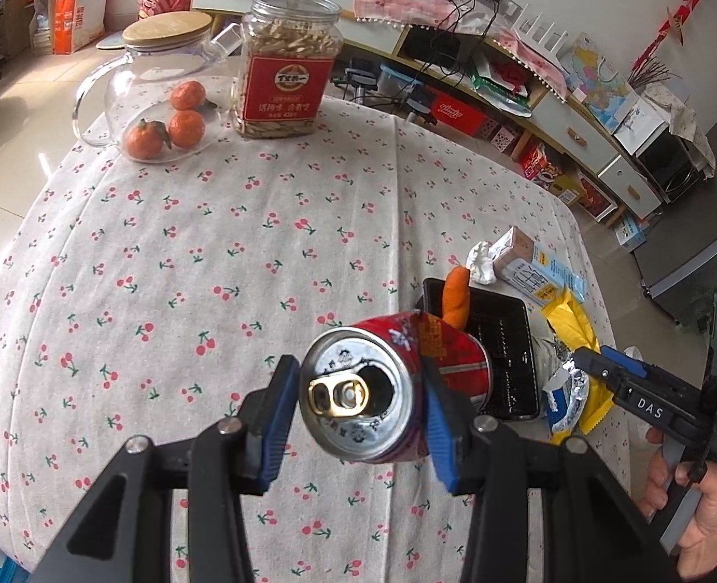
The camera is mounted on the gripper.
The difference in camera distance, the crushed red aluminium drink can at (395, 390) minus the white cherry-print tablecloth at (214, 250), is -134 millimeters.
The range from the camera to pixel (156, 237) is 212 millimeters.
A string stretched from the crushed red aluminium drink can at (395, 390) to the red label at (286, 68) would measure 275 millimeters.
